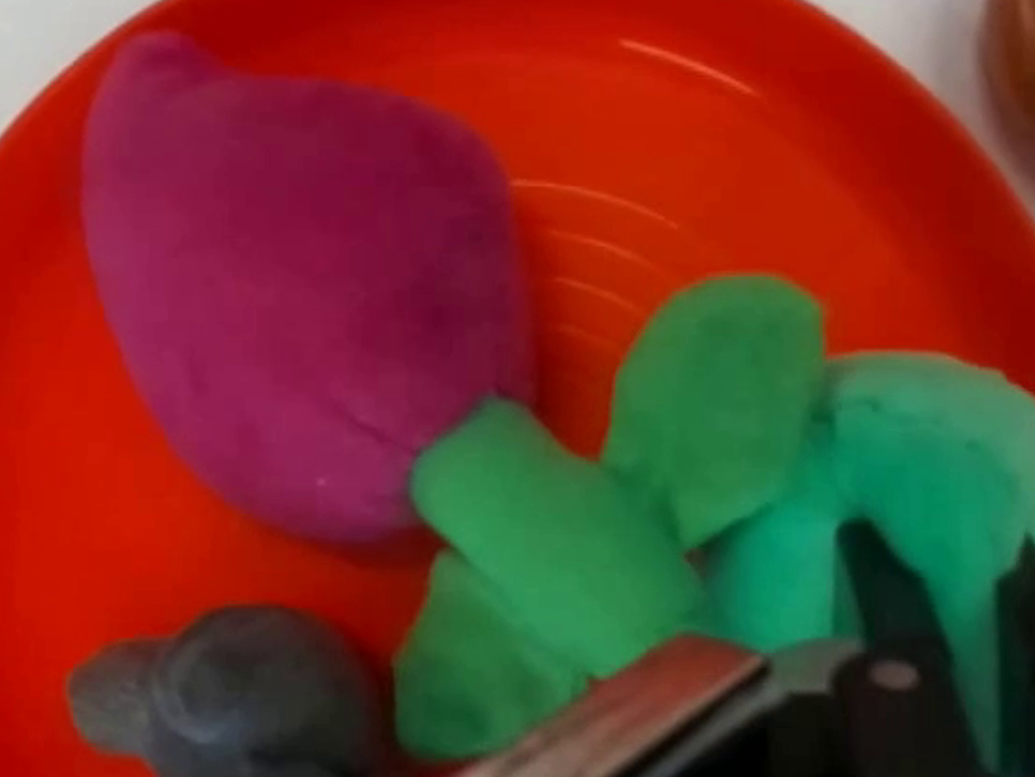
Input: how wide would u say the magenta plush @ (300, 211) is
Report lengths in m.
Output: Around 0.06m across.
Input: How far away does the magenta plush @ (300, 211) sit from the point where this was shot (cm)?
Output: The camera is 18cm from the magenta plush @ (300, 211).
